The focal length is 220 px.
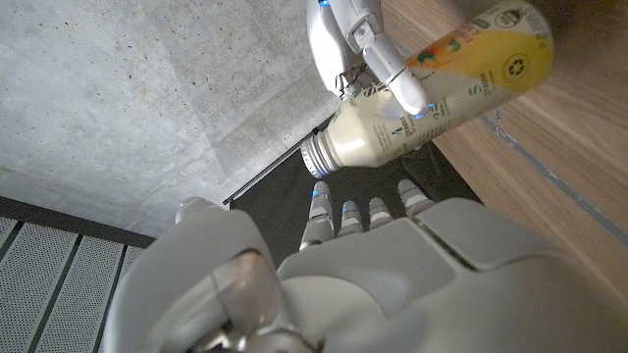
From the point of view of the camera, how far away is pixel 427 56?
7.17 inches

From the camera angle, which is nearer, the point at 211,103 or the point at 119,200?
the point at 211,103

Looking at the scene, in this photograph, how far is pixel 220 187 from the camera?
3.932 feet

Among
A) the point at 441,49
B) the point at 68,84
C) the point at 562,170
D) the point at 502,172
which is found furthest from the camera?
the point at 68,84

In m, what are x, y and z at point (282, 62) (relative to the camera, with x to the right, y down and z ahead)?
(-0.101, -0.408, 0.806)

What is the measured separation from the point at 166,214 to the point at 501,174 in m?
1.45

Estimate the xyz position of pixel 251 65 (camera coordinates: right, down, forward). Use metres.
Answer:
(-0.208, -0.388, 0.786)

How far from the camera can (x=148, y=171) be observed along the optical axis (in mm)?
1006

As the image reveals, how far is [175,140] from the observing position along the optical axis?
0.93 metres

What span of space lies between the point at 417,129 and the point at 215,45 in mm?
764

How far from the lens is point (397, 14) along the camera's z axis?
1.410 feet

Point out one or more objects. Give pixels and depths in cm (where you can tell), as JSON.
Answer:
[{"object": "bottle", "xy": [443, 79], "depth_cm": 17.5}, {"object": "cap", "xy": [319, 156]}]

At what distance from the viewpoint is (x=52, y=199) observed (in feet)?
3.25

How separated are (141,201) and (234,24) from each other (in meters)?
0.95

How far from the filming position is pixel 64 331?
878 millimetres

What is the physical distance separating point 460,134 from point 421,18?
0.710 ft

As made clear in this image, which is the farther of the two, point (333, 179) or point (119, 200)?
point (119, 200)

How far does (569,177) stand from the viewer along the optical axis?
243 mm
